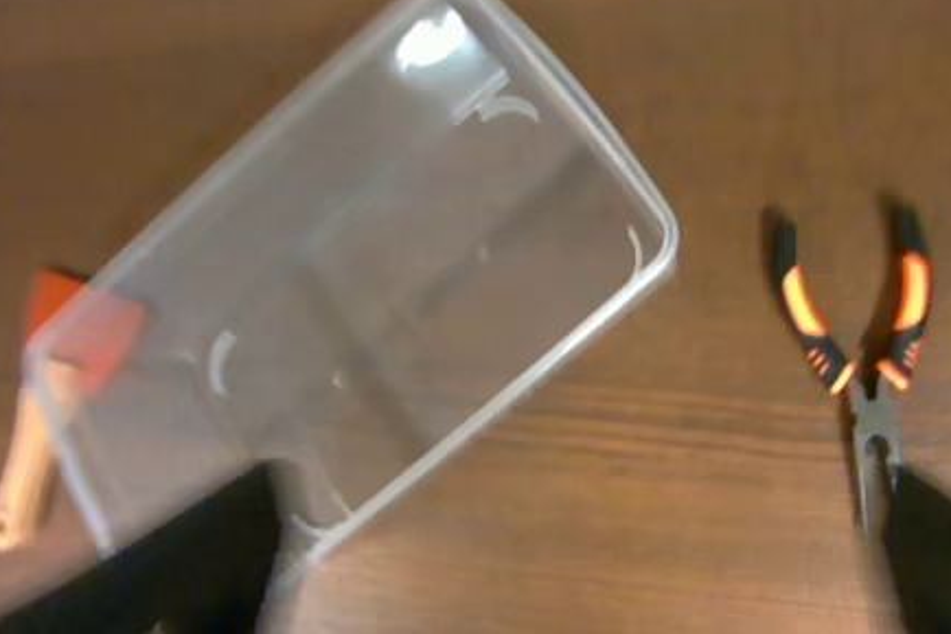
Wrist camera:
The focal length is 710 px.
<question>So how long's the container near column 424, row 231?</question>
<answer>42.7 cm</answer>
<question>Tell me which of the container near column 424, row 231 and the pliers near column 877, row 444 is more distant from the lens.</question>
<answer>the container</answer>
<question>What's the range from the camera to the tan handle near column 20, row 499?</question>
<answer>46.8 cm</answer>
